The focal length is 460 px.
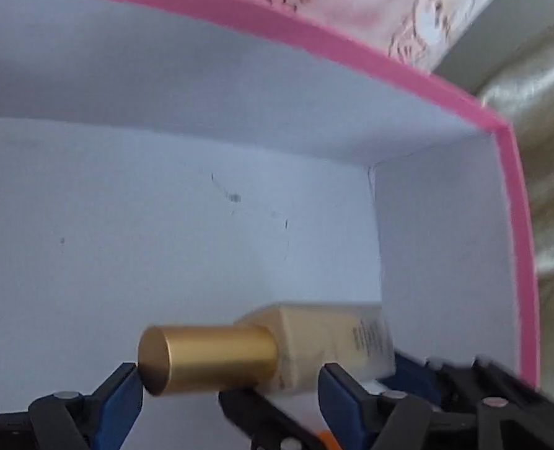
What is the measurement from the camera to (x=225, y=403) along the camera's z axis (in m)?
0.159

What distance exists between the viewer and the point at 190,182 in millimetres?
227

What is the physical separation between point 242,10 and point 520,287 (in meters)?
0.197

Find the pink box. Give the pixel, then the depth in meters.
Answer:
[337,48], 0.157 meters

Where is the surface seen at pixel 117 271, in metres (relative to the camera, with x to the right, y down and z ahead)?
(-0.071, 0.020, 0.197)

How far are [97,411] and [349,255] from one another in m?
0.212

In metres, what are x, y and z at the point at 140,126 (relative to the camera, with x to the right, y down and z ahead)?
(-0.064, -0.048, 0.210)

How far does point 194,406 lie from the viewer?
0.207 meters

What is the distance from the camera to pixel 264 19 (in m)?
0.137

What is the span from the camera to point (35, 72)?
0.471ft

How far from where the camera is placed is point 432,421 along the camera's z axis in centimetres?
8.9

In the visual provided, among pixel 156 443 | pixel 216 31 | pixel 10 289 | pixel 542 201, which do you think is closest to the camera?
pixel 216 31

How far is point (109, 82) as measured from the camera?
162mm

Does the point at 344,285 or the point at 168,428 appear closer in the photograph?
the point at 168,428

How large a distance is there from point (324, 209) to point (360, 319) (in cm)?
10.7

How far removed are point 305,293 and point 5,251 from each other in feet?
0.532

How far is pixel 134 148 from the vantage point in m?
0.212

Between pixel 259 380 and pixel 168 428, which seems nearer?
pixel 259 380
